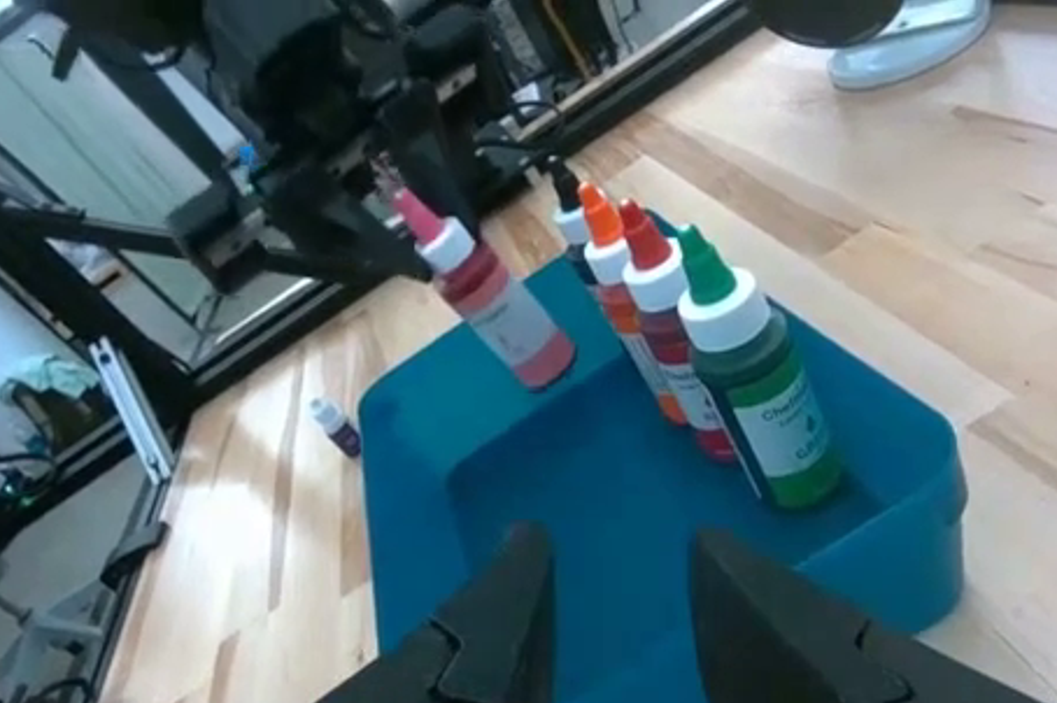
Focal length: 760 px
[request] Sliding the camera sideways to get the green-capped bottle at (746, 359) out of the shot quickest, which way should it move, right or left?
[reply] left
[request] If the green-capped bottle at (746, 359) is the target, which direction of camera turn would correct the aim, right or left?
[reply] right
